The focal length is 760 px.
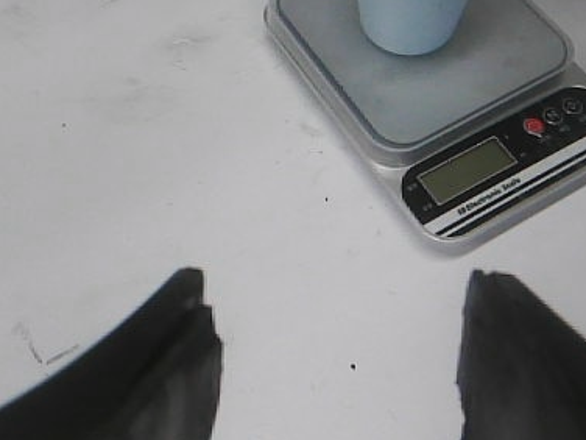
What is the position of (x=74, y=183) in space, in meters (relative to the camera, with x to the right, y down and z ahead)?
(-0.123, -0.021, 0.441)

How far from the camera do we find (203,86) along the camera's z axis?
472 millimetres

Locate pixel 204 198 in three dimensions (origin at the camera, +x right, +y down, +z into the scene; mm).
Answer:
(-49, -12, 433)

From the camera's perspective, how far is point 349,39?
0.438 m

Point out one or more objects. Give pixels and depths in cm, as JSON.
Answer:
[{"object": "scale", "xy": [504, 75], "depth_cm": 42.6}]

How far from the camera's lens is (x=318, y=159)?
44.4 cm

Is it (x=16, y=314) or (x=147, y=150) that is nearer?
(x=16, y=314)

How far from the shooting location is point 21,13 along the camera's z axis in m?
0.505

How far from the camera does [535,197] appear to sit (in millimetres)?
408

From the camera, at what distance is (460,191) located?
0.406m

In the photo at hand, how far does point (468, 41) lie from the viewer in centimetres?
43.8

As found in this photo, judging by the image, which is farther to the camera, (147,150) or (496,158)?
(147,150)

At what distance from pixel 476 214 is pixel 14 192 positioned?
254mm

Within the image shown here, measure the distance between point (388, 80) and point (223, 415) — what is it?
0.197m

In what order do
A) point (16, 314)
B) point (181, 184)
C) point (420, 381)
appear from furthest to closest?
point (181, 184) → point (16, 314) → point (420, 381)

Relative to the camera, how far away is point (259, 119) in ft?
1.505

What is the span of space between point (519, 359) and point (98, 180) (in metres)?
0.372

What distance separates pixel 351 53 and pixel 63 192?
0.590ft
